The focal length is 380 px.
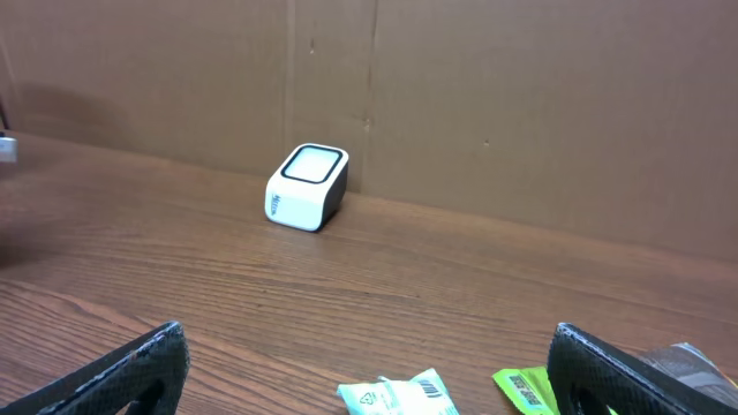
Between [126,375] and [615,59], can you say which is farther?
[615,59]

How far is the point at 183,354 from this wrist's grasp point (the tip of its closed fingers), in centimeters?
4.6

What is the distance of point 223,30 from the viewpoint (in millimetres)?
633

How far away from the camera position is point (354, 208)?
612 millimetres

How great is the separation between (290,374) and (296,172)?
0.302m

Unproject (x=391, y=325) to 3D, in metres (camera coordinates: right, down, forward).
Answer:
(0.026, 0.119, 0.371)

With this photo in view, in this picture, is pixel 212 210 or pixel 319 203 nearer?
pixel 319 203

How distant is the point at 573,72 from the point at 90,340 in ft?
2.099

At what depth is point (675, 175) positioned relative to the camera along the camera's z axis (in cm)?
53.0

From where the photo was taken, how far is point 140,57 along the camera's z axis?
27.36 inches

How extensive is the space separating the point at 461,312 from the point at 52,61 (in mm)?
915

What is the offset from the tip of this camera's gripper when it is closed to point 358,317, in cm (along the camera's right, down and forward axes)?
(-0.7, 7.8, 28.2)

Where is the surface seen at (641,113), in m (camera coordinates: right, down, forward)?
(0.382, -0.128, 0.512)

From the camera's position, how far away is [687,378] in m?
0.257

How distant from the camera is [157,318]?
351 millimetres

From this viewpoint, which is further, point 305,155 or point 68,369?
point 305,155

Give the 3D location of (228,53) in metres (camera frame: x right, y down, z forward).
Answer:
(-0.237, -0.264, 0.645)

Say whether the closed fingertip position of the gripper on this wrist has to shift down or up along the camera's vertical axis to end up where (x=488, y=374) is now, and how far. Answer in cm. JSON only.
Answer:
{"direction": "down", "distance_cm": 11.2}

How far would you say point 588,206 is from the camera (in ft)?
1.894

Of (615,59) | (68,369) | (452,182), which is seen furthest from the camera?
(452,182)

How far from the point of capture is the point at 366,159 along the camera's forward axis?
2.125 ft

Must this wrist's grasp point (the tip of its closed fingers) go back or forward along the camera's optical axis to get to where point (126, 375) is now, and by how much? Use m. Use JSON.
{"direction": "back", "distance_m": 0.022}

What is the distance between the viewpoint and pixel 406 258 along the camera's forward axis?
48.5 centimetres

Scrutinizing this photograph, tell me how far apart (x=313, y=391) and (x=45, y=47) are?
88.2 centimetres

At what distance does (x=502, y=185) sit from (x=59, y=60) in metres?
0.889

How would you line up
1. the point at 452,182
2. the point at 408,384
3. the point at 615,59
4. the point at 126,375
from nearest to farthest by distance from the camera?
the point at 126,375 < the point at 408,384 < the point at 615,59 < the point at 452,182

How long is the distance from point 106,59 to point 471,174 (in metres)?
0.720
